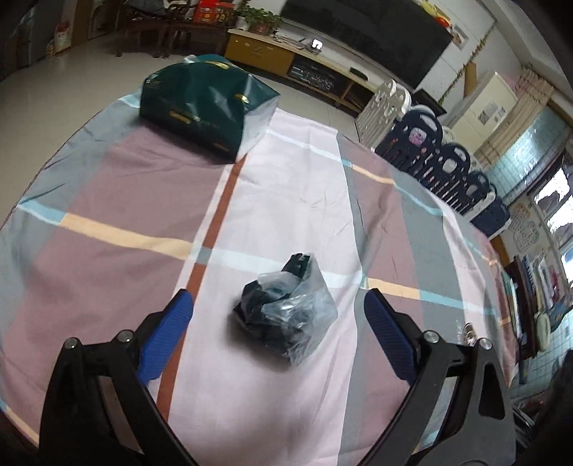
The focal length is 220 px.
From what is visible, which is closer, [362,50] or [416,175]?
[416,175]

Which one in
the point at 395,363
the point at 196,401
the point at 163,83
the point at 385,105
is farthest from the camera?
the point at 385,105

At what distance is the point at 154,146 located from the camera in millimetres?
203

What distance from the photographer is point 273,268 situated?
18.3 cm

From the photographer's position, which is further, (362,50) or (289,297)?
(362,50)

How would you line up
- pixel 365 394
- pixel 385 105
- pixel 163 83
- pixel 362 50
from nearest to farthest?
pixel 365 394 → pixel 163 83 → pixel 385 105 → pixel 362 50

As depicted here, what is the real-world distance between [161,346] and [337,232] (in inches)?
8.03

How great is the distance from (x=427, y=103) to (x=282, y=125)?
2560 mm

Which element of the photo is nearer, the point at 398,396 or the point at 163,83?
the point at 398,396

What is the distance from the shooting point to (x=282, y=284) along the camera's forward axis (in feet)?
0.443

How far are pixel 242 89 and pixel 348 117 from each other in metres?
2.111

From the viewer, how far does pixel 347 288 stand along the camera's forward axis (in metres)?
0.200

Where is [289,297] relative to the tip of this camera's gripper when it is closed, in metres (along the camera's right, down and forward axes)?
(0.008, 0.006, -0.002)

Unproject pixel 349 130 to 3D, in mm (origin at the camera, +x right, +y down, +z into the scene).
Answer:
(625, -866, 1691)

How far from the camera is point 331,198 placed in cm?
26.4

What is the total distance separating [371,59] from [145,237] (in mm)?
2597

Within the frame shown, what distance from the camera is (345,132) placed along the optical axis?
163.4cm

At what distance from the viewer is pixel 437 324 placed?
22.2cm

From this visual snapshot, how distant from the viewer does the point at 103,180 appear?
15.9 centimetres

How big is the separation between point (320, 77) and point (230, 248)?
2.123 m

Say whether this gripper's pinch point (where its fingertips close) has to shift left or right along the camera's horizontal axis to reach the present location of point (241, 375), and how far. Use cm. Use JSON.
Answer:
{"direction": "left", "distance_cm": 2.4}

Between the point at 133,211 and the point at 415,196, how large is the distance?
46.6 centimetres

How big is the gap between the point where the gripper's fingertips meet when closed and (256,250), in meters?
0.062

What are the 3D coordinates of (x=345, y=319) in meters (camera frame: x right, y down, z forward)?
(0.062, 0.080, 0.181)

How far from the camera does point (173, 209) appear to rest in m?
0.176

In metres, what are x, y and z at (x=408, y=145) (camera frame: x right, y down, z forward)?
(0.877, -0.571, 1.209)

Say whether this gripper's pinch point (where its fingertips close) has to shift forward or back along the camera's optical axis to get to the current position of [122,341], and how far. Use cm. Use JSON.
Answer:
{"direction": "back", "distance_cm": 7.1}
